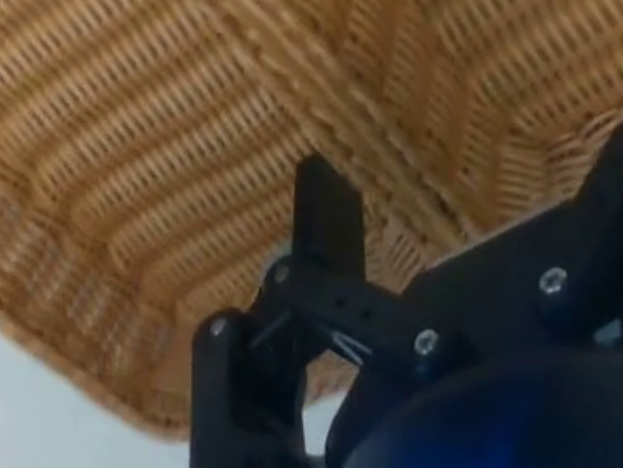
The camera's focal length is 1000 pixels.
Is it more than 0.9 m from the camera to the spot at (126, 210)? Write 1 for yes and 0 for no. 0
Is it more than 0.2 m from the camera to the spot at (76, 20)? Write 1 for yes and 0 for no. 1
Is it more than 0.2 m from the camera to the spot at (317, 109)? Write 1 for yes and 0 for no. 1
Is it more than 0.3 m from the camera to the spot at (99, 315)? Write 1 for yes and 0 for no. 1
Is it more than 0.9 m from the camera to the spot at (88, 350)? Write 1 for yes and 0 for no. 0
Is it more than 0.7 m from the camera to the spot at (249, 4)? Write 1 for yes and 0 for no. 0
